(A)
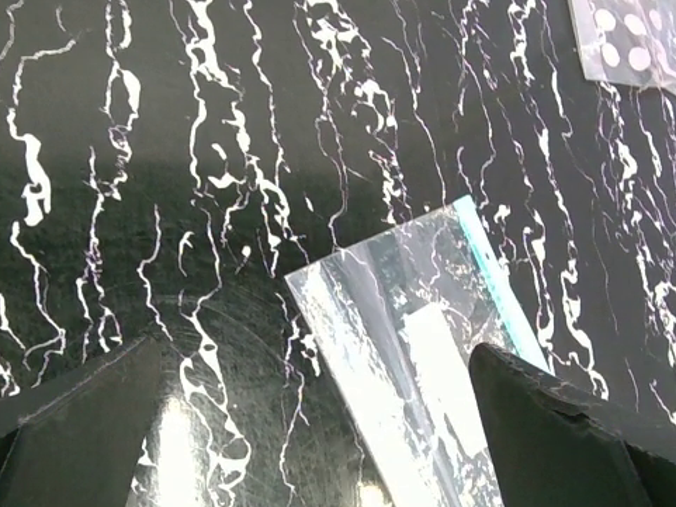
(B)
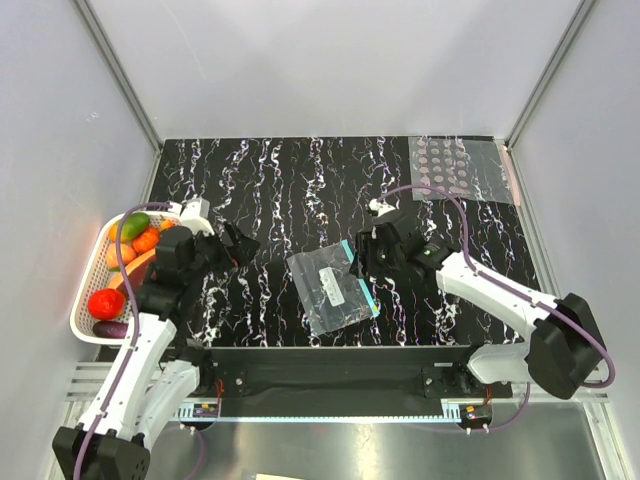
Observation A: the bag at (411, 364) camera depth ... 0.39 m.
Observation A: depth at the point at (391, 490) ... 0.35 m.
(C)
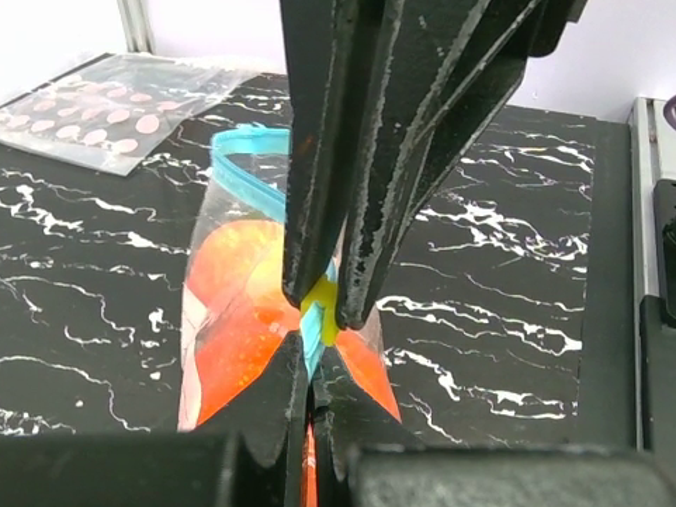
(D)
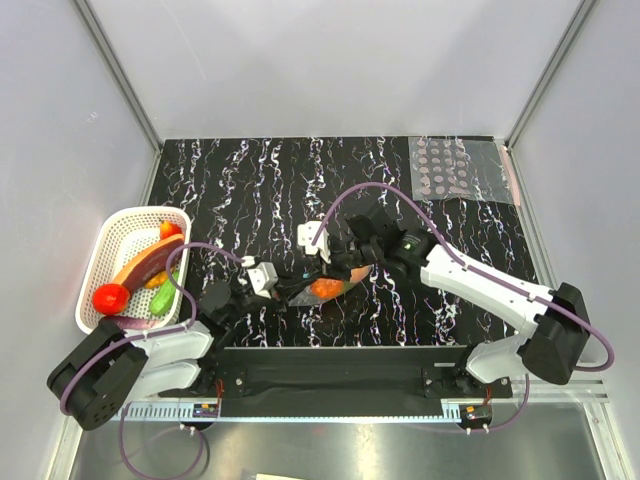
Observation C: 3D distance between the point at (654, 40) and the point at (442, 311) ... 0.48 m.
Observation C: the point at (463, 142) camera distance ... 0.13 m.
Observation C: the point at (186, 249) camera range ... 0.46 m.
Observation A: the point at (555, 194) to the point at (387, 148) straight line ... 0.19 m.
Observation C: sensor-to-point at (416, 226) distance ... 0.48 m.
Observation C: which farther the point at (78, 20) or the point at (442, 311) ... The point at (78, 20).
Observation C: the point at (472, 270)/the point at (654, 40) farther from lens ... The point at (654, 40).
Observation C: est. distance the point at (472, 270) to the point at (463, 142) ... 0.31 m.
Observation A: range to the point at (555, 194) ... 0.51 m.
